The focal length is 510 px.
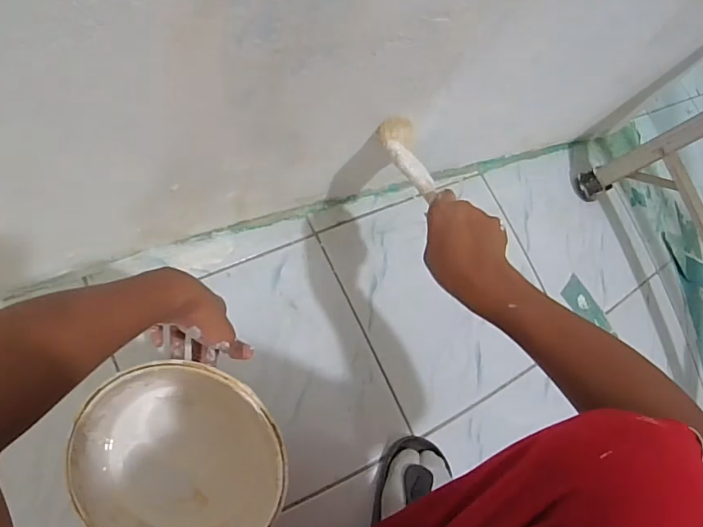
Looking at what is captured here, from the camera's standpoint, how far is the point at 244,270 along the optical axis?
62.0 centimetres

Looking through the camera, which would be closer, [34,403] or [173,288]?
[34,403]

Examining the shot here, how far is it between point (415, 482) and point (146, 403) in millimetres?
325

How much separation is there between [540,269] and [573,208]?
15.0 cm

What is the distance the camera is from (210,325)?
1.336 feet

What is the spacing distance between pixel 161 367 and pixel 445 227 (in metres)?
0.275

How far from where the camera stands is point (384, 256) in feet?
2.259

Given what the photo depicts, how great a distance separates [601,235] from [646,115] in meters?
0.443

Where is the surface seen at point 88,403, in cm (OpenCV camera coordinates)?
(-20.4, 11.1, 34.7)

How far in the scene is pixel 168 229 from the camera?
0.566 meters

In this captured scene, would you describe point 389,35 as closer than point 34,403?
No

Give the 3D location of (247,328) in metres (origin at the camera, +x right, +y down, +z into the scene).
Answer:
(-0.124, 0.078, 0.593)

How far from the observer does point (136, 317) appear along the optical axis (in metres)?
0.321

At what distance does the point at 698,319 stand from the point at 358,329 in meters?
0.736

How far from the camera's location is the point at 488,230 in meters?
0.451

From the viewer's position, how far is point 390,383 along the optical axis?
0.628 metres

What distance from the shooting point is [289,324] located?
615 millimetres

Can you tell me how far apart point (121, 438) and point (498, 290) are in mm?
427

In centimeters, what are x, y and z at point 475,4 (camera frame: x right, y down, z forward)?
(10.8, -21.5, 37.4)

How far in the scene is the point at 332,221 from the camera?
2.229 feet
